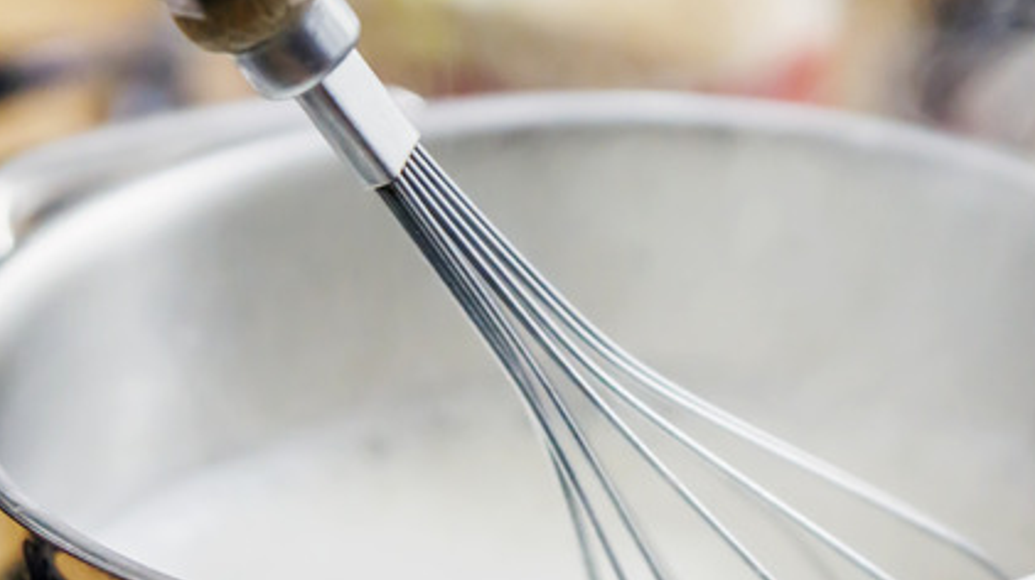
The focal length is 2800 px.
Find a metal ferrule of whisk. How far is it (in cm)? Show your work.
Location: (335, 87)
Opposite edges: (288, 28), (399, 175)
Span in pixels = sqrt((399 - 288)^2 + (175 - 28)^2) = 184 px
True span: about 2.7 cm
Depth = focal length * true span / span in pixels = 2800 * 2.7 / 184 = 41.1 cm
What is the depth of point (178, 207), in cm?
50.4
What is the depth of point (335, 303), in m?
0.548
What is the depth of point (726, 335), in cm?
56.3
